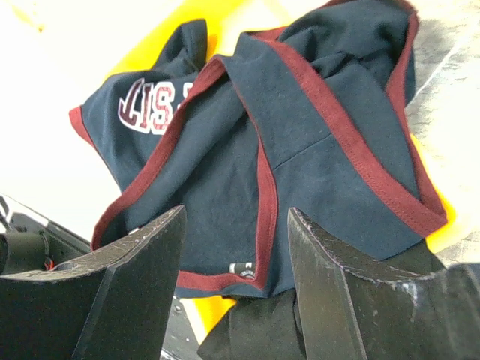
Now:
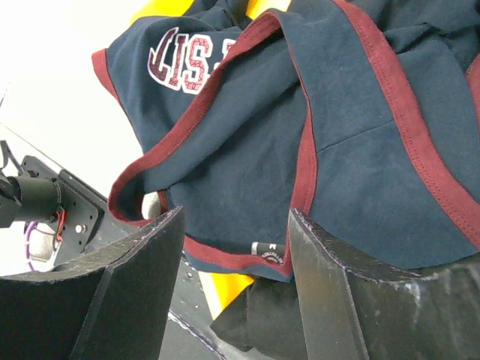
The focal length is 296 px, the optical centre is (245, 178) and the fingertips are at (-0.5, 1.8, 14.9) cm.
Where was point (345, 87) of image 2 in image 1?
[286, 111]
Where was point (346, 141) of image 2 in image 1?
[296, 157]
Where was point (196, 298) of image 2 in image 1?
[185, 330]
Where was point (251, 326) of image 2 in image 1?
[234, 345]
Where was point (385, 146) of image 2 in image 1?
[329, 157]
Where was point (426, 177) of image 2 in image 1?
[369, 179]
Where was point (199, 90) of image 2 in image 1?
[165, 128]
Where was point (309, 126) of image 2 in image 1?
[261, 148]
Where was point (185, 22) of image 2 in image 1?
[149, 73]
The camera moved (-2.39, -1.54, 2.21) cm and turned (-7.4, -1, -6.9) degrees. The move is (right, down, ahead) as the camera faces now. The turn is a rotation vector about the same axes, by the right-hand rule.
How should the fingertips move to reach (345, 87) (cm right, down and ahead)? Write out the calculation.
Same point in image 1: (286, 111)
Lens distortion: small
Without the rotation = (286, 111) rotated by (7.4, 1, 6.9) degrees = (303, 75)
Parallax in x = 303 − 345 = -42 px
Pixels from centre = 303 − 245 = 58 px
Depth = (focal length × move right − pixels from centre × move ahead) ÷ parallax = (296 × (-2.39) − 58 × 2.21) ÷ (-42) = (-707.44 − 128.18) ÷ (-42) = -835.62 ÷ (-42) = 19.9 cm
Right of the camera = (x − centre x) × depth ÷ focal length = (345 − 245) × 19.9 ÷ 296 = 6.7 cm
Down from the camera = (y − centre y) × depth ÷ focal length = (87 − 178) × 19.9 ÷ 296 = -6.1 cm
From the fingertips = (right, down, depth) − fingertips = (6.7, -6.1, 19.9) − (-0.5, 1.8, 14.9) = (7.2, -7.9, 5.0) cm
Between the fingers? no
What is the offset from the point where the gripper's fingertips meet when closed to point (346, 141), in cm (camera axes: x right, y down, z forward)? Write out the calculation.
Same point in image 1: (296, 157)
Lens distortion: small
Without the rotation = (296, 157) rotated by (7.4, 1, 6.9) degrees = (307, 125)
Parallax in x = 307 − 346 = -39 px
Pixels from centre = 307 − 245 = 62 px
Depth = (focal length × move right − pixels from centre × move ahead) ÷ parallax = (296 × (-2.39) − 62 × 2.21) ÷ (-39) = (-707.44 − 137.02) ÷ (-39) = -844.46 ÷ (-39) = 21.7 cm
Right of the camera = (x − centre x) × depth ÷ focal length = (346 − 245) × 21.7 ÷ 296 = 7.4 cm
Down from the camera = (y − centre y) × depth ÷ focal length = (141 − 178) × 21.7 ÷ 296 = -2.7 cm
From the fingertips = (right, down, depth) − fingertips = (7.4, -2.7, 21.7) − (-0.5, 1.8, 14.9) = (7.9, -4.5, 6.8) cm
Between the fingers? no
